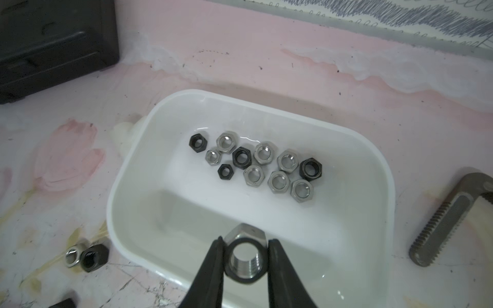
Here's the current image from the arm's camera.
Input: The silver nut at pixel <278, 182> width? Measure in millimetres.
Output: ~26 mm
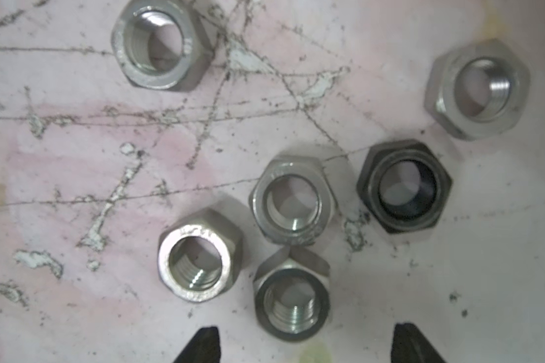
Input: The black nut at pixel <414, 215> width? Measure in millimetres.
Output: ~23 mm
